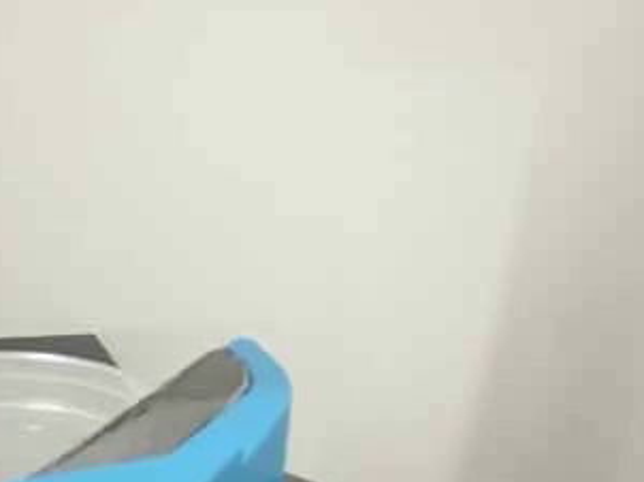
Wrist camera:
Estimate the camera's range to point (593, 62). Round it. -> 40cm
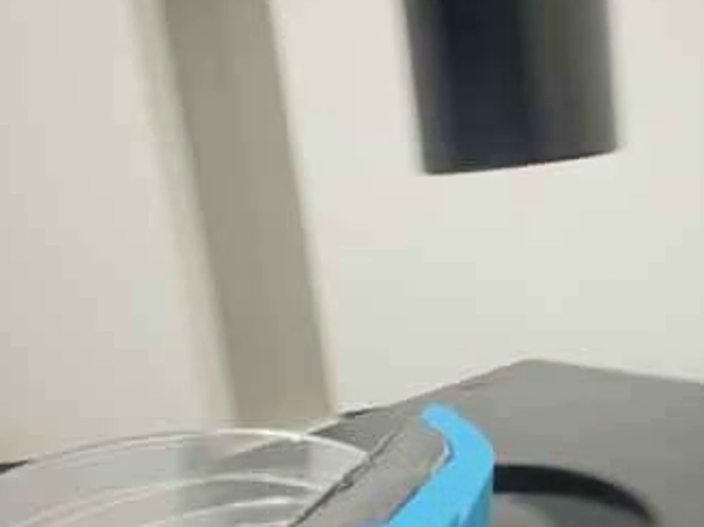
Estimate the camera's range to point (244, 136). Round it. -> 29cm
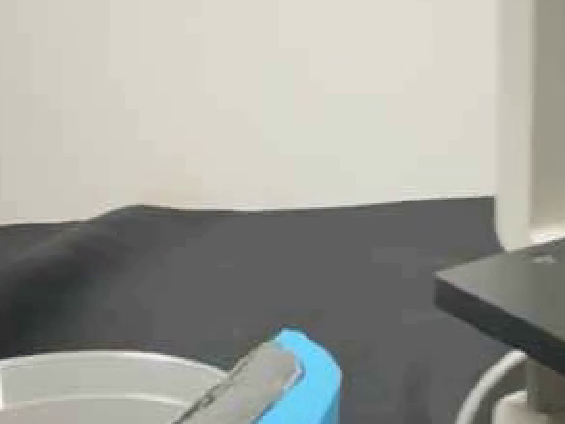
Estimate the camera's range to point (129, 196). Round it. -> 100cm
